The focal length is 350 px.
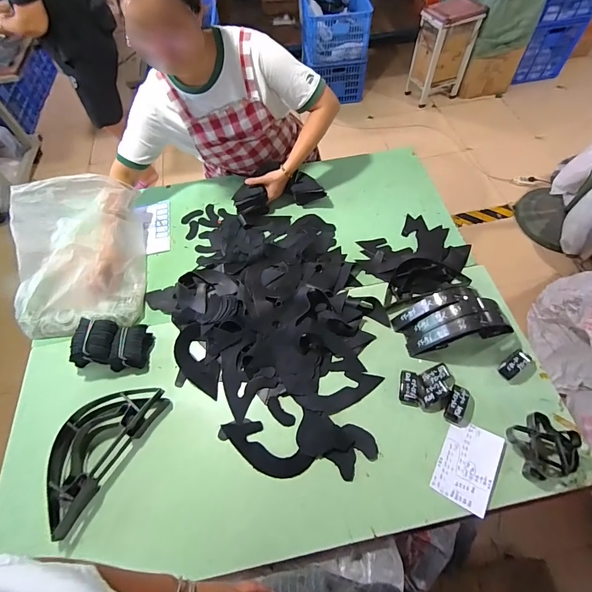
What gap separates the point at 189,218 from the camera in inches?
42.99

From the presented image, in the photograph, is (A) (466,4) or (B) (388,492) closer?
(B) (388,492)

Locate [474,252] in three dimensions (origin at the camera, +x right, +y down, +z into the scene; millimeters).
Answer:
(968, -243, 1875)

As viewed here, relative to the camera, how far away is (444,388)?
77.6 cm

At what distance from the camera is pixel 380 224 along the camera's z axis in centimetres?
104.9

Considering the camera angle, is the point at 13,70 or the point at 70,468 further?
the point at 13,70

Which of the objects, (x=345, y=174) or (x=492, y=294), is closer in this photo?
(x=492, y=294)

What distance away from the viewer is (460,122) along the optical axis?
2345 mm

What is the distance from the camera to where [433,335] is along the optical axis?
80.2 cm

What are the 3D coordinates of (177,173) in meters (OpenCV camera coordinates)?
(-0.867, -0.901, 2.520)

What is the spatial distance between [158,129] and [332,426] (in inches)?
35.73

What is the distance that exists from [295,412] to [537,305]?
1.239 meters

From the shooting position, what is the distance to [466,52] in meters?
2.174

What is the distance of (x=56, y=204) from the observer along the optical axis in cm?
95.2

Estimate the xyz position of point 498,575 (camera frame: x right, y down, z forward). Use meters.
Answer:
(0.641, 0.878, 1.173)

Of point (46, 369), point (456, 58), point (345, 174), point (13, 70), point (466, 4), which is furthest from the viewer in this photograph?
point (456, 58)

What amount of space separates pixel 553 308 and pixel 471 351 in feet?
2.726

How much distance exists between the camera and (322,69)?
2287 millimetres

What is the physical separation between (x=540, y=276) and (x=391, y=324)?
130.7 centimetres

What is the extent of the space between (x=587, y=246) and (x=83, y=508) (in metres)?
2.110

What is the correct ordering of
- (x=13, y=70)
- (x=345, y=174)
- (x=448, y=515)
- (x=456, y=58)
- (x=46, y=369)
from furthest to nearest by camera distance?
(x=456, y=58) → (x=13, y=70) → (x=345, y=174) → (x=46, y=369) → (x=448, y=515)

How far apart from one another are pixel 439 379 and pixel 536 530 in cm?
95.8

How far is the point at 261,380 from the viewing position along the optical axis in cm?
81.3
